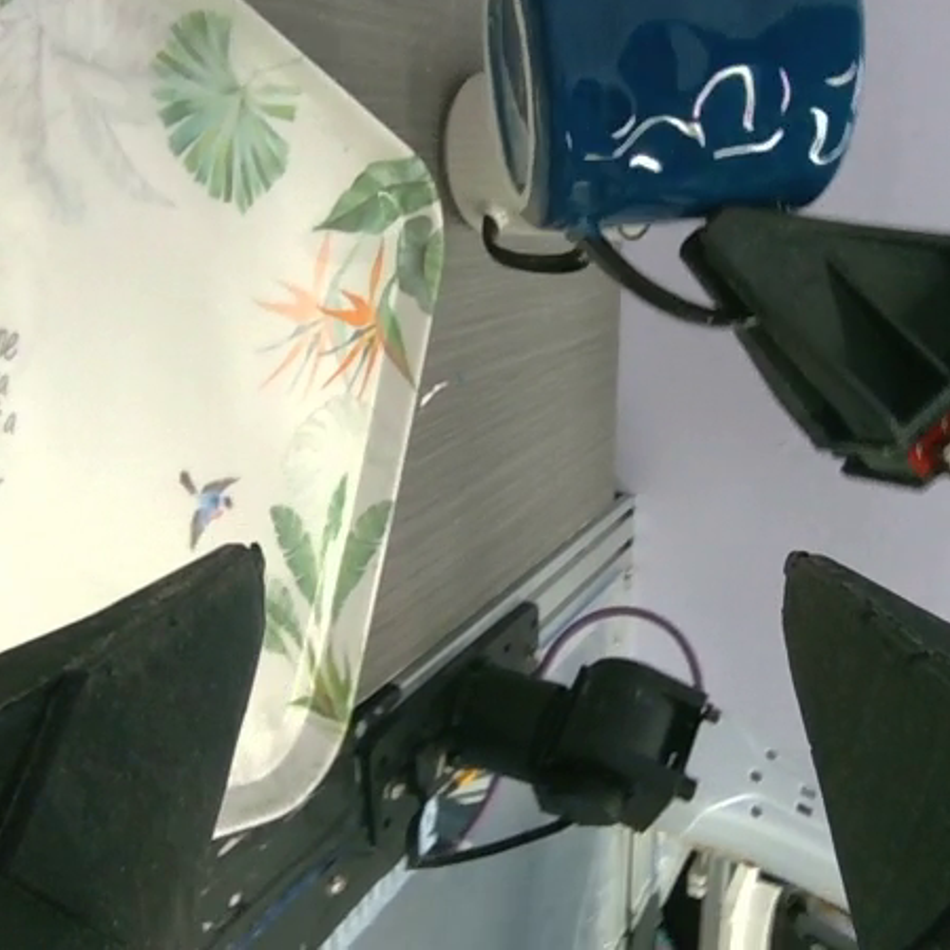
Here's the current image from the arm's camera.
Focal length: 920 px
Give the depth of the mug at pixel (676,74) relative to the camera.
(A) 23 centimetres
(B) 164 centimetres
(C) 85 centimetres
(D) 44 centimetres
A
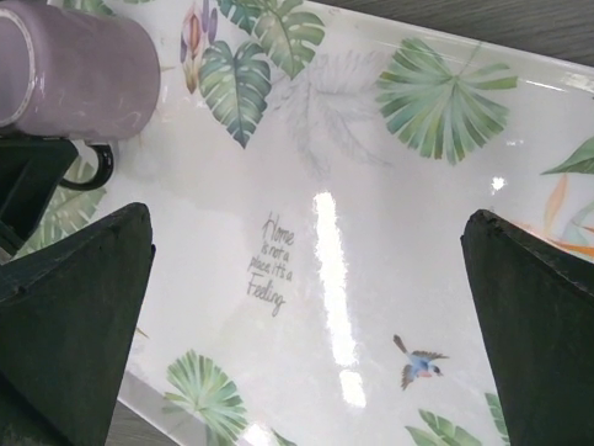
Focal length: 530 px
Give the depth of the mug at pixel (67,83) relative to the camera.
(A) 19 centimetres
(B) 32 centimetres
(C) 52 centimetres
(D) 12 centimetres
B
